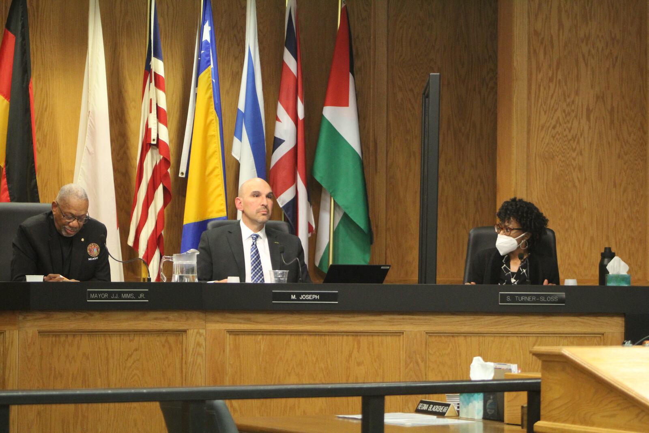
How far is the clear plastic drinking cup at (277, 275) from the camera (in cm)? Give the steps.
Opposite edges: (269, 276), (287, 276)
Physical size: about 8.3 cm
Size in the image = 287 - 269 = 18 px
Focal length: about 1570 px
Depth = focal length * physical size / size in the image = 1570 * 8.3 / 18 = 723.9 cm
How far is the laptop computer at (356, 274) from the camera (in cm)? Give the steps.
Opposite edges: (326, 273), (387, 274)
Physical size: about 26.8 cm
Size in the image = sqrt((387 - 326)^2 + (274 - 273)^2) = 61 px
Depth = focal length * physical size / size in the image = 1570 * 26.8 / 61 = 689.8 cm
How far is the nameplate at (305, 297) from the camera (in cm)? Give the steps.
Opposite edges: (271, 296), (338, 297)
Physical size: about 27.3 cm
Size in the image = sqrt((338 - 271)^2 + (297 - 296)^2) = 67 px
Depth = focal length * physical size / size in the image = 1570 * 27.3 / 67 = 639.7 cm
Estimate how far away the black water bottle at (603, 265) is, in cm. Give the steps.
Opposite edges: (611, 247), (598, 284)
Physical size: about 19.5 cm
Size in the image = sqrt((611 - 598)^2 + (284 - 247)^2) = 39 px
Depth = focal length * physical size / size in the image = 1570 * 19.5 / 39 = 785.0 cm
